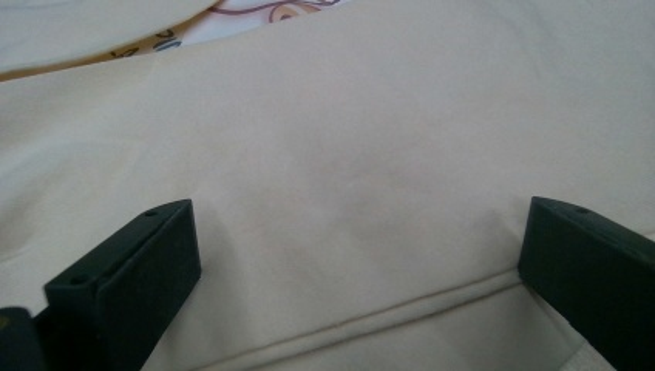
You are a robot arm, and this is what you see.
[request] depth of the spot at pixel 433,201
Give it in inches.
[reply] Approx. 4.4 in.
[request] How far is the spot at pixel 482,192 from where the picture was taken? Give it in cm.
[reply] Approx. 11.2 cm.
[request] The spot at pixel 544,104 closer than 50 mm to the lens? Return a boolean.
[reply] False
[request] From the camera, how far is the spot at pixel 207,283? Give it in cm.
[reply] Approx. 8.7 cm.
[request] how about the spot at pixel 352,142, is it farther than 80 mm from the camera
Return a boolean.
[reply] True
